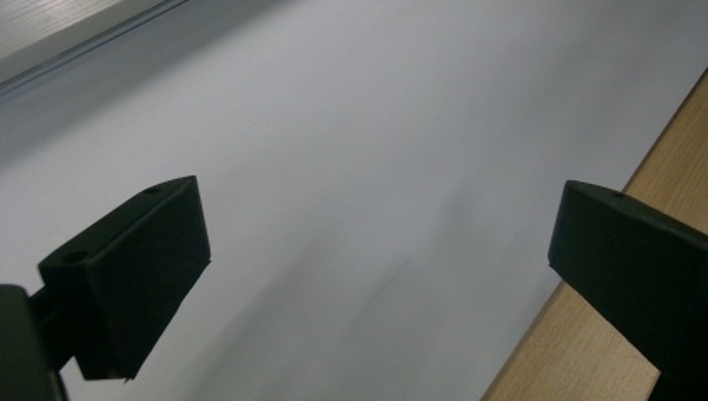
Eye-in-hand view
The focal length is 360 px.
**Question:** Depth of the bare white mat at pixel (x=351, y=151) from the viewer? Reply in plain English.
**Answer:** Approximately 15.9 cm.

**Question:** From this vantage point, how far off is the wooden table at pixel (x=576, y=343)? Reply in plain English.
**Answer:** 12.1 cm, roughly.

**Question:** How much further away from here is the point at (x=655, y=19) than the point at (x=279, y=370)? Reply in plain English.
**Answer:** Around 9.6 cm deeper.

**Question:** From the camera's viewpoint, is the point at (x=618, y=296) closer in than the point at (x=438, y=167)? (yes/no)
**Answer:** Yes.

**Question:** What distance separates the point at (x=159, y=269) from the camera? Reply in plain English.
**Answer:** 7.4 cm, roughly.

